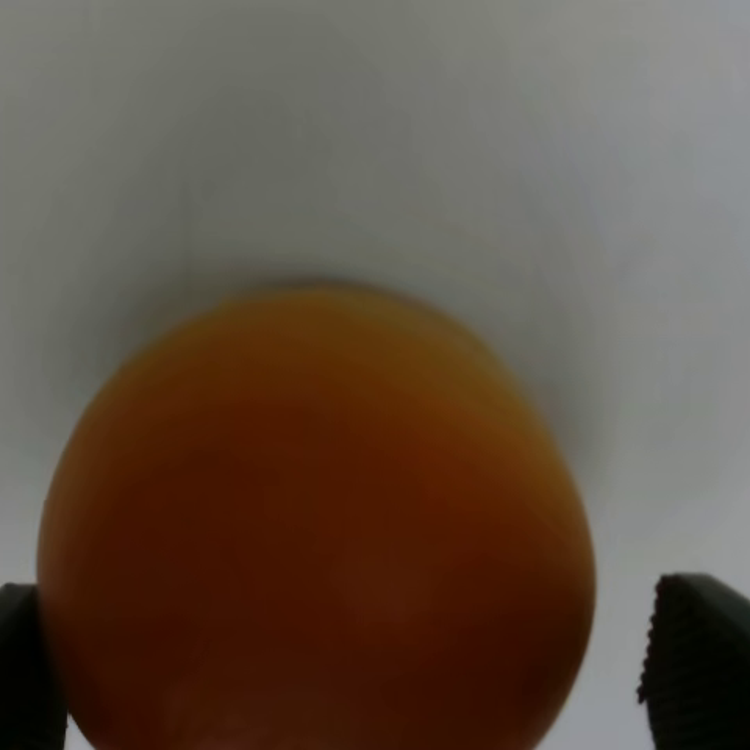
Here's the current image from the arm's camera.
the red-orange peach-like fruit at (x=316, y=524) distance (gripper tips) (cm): 3.3
